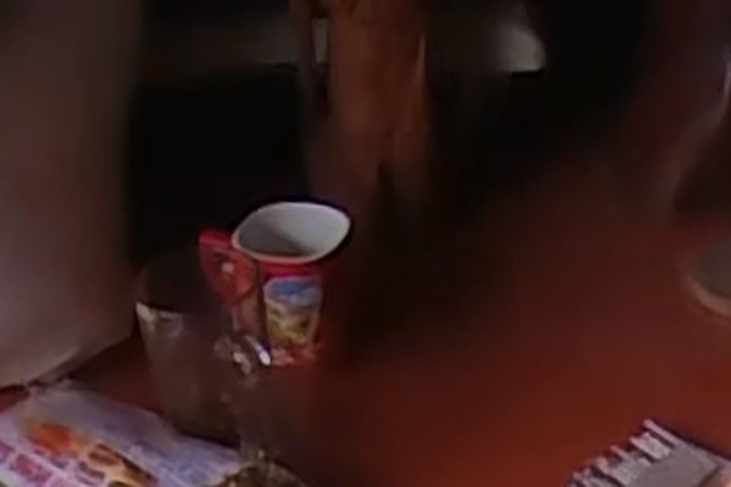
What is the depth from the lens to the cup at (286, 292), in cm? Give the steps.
Edge pixels: (289, 201), (289, 363)
Real size across the view ~ 10.8 cm
Apparent size = 363 - 201 = 162 px
Focal length ~ 1330 px
Distance = focal length * real size / apparent size = 1330 * 10.8 / 162 = 88.7 cm
